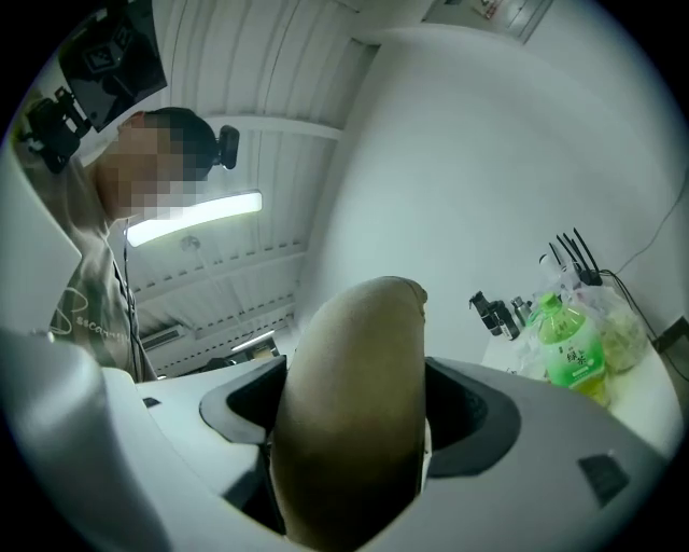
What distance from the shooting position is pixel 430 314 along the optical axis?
45.18 inches

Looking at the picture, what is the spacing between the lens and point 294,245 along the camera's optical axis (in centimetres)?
249.0

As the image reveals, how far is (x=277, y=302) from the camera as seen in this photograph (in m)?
3.649

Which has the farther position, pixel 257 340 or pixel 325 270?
pixel 257 340

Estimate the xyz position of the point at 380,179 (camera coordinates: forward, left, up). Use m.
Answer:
(1.130, -0.249, 0.772)

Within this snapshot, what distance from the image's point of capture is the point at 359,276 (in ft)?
5.565

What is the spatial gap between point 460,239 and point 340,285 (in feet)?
4.734

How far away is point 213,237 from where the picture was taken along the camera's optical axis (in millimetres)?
1551

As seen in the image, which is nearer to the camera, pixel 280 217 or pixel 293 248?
pixel 280 217

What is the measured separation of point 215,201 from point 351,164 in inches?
46.39

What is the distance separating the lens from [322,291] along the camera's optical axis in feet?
8.261

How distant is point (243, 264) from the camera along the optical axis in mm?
2035

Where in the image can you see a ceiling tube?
[195,219]

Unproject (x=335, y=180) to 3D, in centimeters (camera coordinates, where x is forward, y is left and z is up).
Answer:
(153.1, 13.4, 102.4)

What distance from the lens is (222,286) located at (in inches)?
87.43

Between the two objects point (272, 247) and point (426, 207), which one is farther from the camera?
point (272, 247)

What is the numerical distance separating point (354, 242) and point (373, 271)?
35.0 cm

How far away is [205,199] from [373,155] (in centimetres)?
135.5
